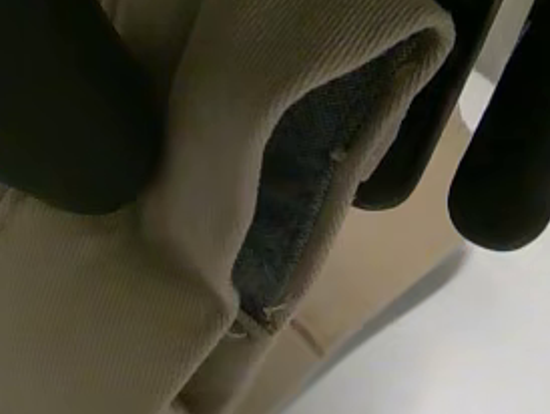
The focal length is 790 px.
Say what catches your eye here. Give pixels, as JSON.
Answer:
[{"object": "shorts", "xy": [87, 316]}]

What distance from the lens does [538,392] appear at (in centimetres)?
28.9

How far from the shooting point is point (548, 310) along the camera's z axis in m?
0.359

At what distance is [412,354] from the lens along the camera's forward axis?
267 mm

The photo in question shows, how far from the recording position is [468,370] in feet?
0.912
